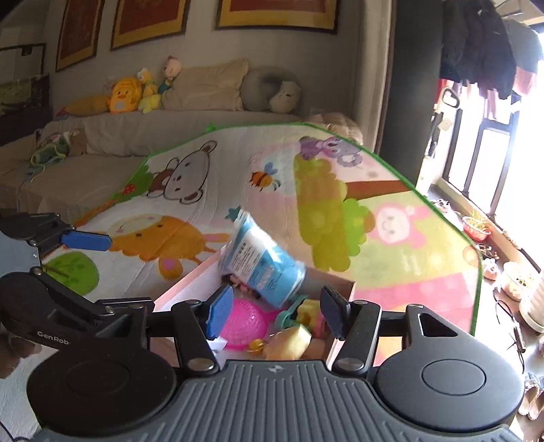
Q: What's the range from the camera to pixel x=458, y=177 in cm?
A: 275.8 cm.
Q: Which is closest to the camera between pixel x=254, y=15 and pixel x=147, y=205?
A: Pixel x=147, y=205.
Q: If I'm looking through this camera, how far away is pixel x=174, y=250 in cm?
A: 44.8 cm.
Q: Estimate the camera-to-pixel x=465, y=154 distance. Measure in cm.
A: 256.2 cm.
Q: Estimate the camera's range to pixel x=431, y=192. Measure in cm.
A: 287.9 cm.
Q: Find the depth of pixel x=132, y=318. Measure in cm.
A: 7.6 cm.
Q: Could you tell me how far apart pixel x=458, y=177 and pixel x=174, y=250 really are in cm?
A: 360.7 cm.
